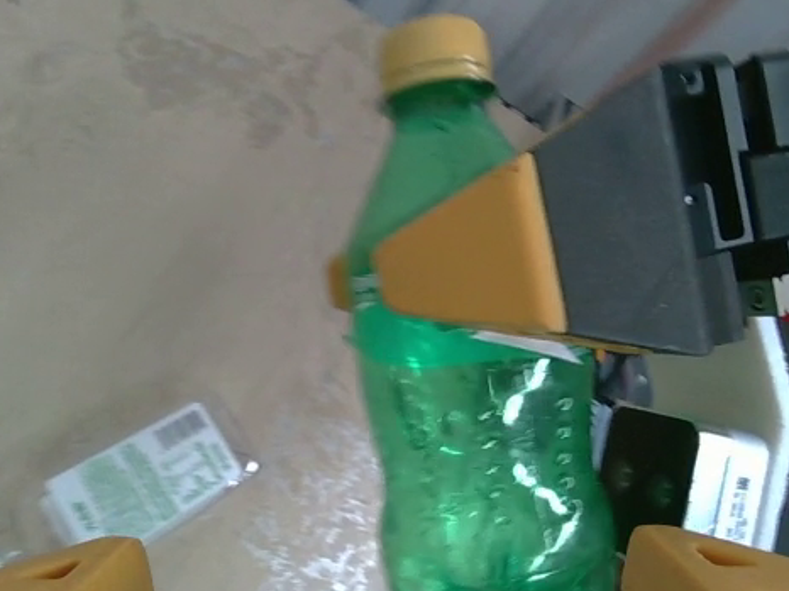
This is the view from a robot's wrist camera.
### Compute the distance along the gripper's forward axis from the finger tips to the green bottle at pixel x=496, y=537. (in inches)
Approximately 2.0 in

### Compute the lateral displacement of the green bottle at pixel x=496, y=537 from the center of the fingertips. (in inches)
Right by 1.1 in

